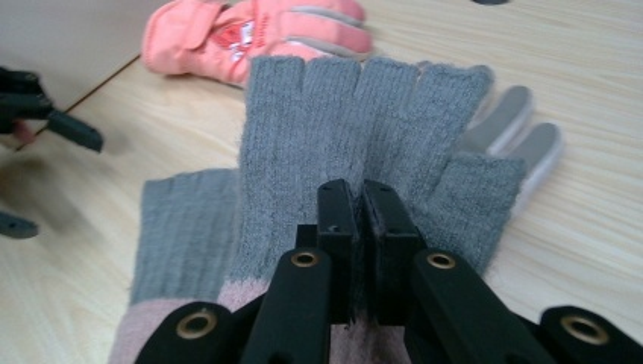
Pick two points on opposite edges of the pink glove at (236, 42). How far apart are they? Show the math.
Physical size ~ 21.5 cm
Edge pixels: (144, 42), (370, 42)
Size in the image = 370 - 144 = 226 px
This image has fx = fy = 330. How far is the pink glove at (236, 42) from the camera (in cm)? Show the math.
Distance from the camera = focal length * physical size / size in the image = 330 * 21.5 / 226 = 31.4 cm
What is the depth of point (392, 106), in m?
0.12
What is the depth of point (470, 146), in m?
0.20
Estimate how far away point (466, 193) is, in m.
0.10
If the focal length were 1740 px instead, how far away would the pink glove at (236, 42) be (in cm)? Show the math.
Distance from the camera = focal length * physical size / size in the image = 1740 * 21.5 / 226 = 165.5 cm
